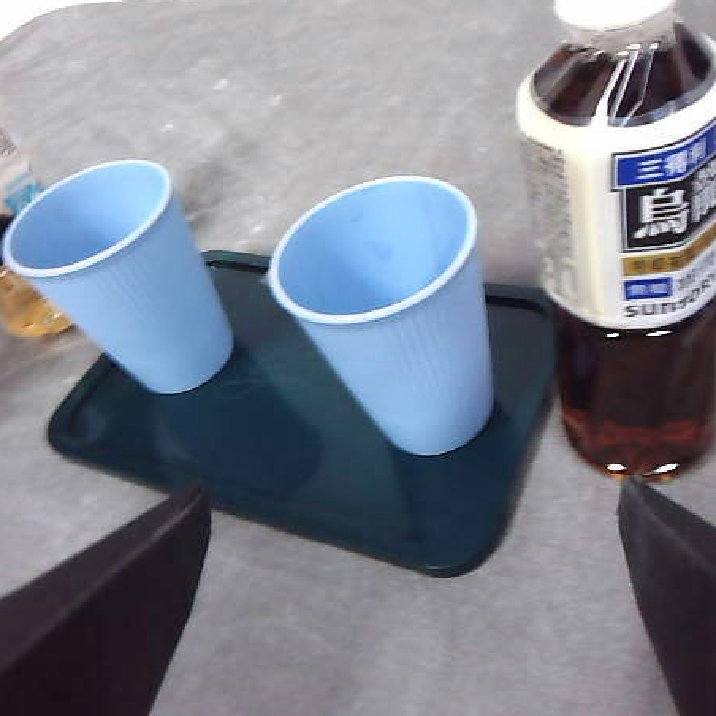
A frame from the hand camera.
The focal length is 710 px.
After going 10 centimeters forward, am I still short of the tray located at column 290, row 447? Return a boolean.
true
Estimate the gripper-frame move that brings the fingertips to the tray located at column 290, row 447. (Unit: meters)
left 0.061 meters / down 0.108 meters / forward 0.204 meters
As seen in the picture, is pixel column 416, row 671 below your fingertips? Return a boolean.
true
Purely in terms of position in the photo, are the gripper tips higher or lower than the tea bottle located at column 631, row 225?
lower
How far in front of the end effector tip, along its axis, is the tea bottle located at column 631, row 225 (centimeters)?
9.3 centimeters
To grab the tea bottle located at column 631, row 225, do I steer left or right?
right
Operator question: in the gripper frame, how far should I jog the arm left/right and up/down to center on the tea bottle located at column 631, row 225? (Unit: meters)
right 0.060 meters / up 0.028 meters
